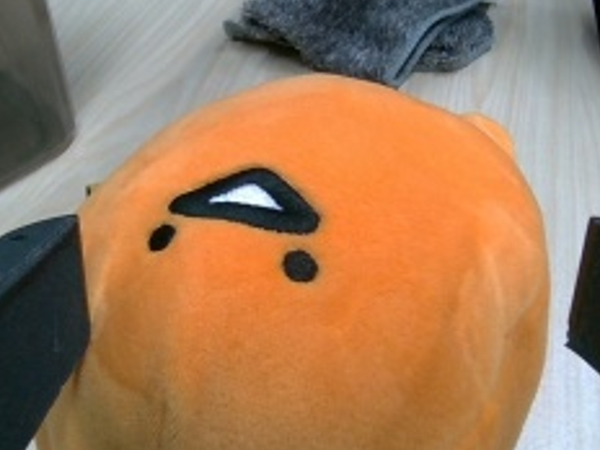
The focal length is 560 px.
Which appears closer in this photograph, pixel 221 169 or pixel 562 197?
pixel 221 169

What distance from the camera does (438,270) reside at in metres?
0.088

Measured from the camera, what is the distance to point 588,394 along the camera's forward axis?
18.9cm

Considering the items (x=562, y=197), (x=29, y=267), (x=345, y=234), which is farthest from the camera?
(x=562, y=197)

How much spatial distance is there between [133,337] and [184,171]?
0.031 metres

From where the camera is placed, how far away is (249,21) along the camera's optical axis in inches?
13.79

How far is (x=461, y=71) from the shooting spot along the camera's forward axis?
0.324 m

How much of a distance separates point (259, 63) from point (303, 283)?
276 mm

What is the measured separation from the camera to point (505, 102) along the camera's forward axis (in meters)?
0.302

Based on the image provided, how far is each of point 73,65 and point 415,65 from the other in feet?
0.683

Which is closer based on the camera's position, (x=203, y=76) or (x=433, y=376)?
(x=433, y=376)

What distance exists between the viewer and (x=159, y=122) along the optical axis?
0.299 metres

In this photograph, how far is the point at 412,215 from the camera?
9.3 centimetres

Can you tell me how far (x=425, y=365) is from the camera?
82 millimetres

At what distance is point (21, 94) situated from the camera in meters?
0.245

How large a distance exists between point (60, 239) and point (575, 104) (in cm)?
29.3

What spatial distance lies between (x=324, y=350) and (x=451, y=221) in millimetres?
32

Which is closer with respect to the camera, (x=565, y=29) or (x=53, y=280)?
(x=53, y=280)

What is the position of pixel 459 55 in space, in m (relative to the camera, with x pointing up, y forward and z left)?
(0.095, 0.315, -0.089)

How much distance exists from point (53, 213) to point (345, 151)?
19.6 cm

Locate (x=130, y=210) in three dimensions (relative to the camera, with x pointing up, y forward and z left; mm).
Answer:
(3, 97, 30)

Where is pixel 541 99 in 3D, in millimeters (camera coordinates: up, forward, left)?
(67, 302, -129)

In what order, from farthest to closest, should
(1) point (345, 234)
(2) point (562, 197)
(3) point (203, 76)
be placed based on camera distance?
(3) point (203, 76)
(2) point (562, 197)
(1) point (345, 234)
